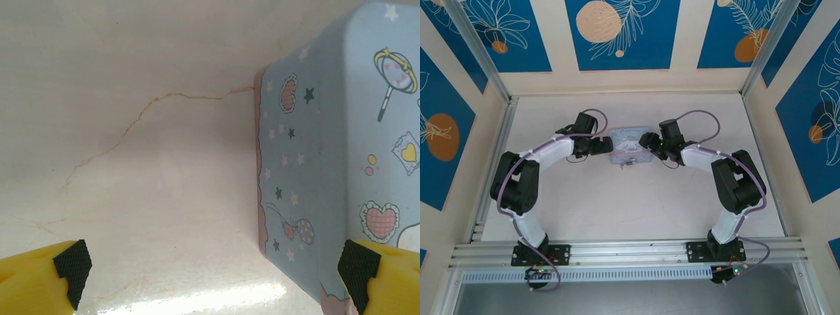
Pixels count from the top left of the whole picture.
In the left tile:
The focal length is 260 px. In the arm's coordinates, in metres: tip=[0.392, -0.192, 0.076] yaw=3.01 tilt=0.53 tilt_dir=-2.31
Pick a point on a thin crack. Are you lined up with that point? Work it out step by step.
Thin crack: at (144, 111)
Going straight down, the gripper lands at: (182, 216)
Offset right in the image ≈ -0.020 m
Offset up in the image ≈ 0.060 m
Image right, in the arm's axes = (cos(yaw), sin(yaw)) = (cos(3.01), sin(3.01)) = (-0.991, 0.131)
Image up, in the arm's axes = (-sin(yaw), cos(yaw)) = (-0.131, -0.991)
Move = offset right × image right + offset up × image up = -0.020 × (-0.991, 0.131) + 0.060 × (-0.131, -0.991) = (0.012, -0.062) m
New position = tip + move = (0.392, -0.192) + (0.012, -0.062) = (0.404, -0.254) m
Distance to move = √(0.012² + (-0.062)²) = 0.063 m
Lined up (within 0.02 m)? 0.063 ≥ 0.02, so no
